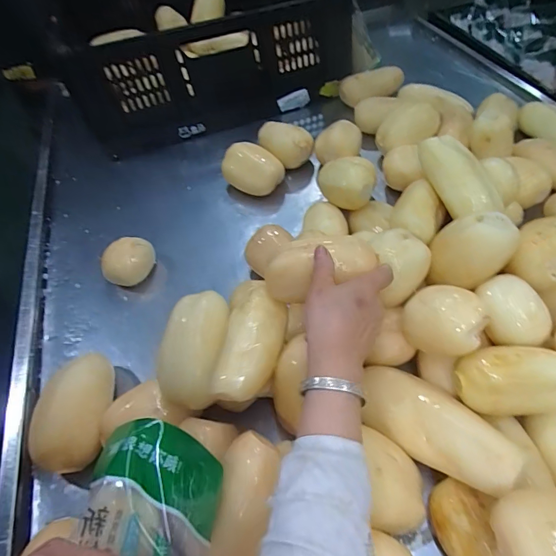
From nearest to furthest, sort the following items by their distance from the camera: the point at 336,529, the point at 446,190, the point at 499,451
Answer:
the point at 336,529 → the point at 499,451 → the point at 446,190

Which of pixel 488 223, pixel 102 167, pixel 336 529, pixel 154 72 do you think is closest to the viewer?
pixel 336 529

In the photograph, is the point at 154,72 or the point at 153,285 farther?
the point at 154,72

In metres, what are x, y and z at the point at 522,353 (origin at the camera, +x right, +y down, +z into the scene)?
(0.258, 0.079, 0.384)

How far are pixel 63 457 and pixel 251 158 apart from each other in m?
0.54

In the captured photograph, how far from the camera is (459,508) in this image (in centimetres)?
36.1

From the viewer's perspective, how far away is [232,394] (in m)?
0.38

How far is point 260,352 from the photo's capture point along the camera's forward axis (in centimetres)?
40.6

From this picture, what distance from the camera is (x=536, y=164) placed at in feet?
2.00

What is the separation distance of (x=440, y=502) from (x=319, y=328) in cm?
23.0

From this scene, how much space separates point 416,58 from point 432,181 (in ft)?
2.31

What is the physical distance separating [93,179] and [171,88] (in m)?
0.25

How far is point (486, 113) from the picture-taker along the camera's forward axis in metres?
0.66

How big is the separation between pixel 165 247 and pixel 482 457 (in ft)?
1.95

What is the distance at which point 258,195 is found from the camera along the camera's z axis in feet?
2.50

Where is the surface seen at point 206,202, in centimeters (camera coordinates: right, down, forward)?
(-13.7, -15.0, 77.4)

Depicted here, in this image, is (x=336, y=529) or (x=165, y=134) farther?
(x=165, y=134)

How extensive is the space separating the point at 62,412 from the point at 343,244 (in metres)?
0.39

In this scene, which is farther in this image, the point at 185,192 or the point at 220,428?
the point at 185,192

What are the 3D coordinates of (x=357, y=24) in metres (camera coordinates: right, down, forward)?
(0.189, -0.605, 0.878)

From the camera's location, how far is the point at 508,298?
405mm

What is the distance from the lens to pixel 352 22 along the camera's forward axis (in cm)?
84.8

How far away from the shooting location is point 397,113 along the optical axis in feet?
2.33
